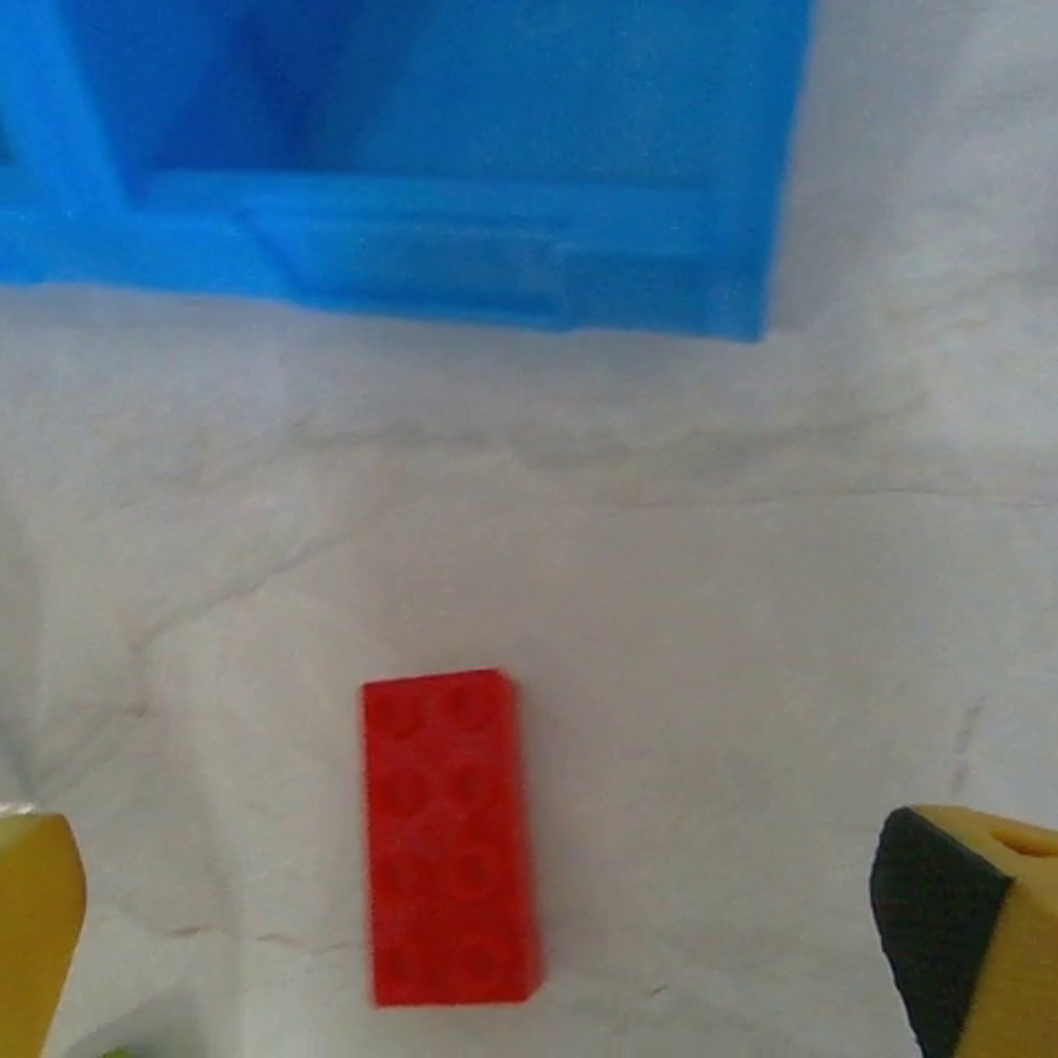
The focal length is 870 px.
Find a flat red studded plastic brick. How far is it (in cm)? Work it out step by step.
Location: (450, 838)
Edge pixels: (439, 673), (458, 1003)
Size in pixels = √((458 − 439)² + (1003 − 673)²) = 331 px
Actual size ≈ 6.4 cm
Depth = focal length × actual size ÷ size in pixels = 870 × 6.4 ÷ 331 = 16.8 cm
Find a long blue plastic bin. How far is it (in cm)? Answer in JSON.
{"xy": [433, 247], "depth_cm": 17.8}
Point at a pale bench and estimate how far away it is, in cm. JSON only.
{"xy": [918, 552], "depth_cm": 18.5}
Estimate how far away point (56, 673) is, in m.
0.229
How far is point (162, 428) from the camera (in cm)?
24.4
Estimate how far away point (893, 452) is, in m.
0.193
